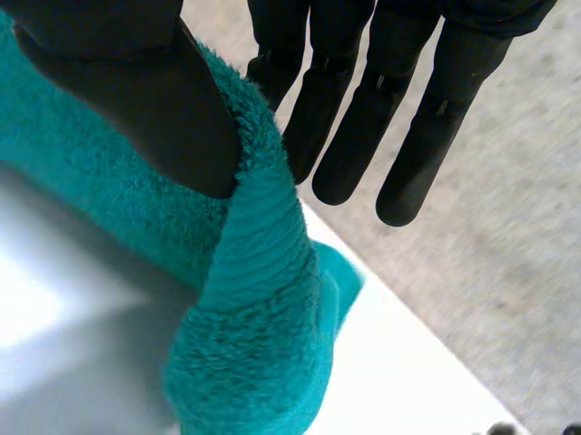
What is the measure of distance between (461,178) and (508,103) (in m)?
0.126

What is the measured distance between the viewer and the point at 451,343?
0.561 metres

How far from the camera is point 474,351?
21.57 inches

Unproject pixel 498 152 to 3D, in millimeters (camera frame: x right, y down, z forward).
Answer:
(316, -93, 530)

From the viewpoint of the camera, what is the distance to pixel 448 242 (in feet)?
1.840

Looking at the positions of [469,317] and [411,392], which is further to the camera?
[469,317]

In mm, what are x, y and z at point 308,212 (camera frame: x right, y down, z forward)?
(36, -4, 623)

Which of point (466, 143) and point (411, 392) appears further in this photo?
point (466, 143)

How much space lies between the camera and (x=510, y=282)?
1.731ft

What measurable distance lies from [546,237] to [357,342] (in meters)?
0.355

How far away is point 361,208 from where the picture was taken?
24.18 inches

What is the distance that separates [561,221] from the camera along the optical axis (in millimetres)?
501

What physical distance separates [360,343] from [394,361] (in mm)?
55

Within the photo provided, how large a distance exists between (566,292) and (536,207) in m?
0.125

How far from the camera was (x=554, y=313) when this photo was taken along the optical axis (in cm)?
50.7

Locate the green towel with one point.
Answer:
(255,344)

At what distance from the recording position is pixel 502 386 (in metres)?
0.533
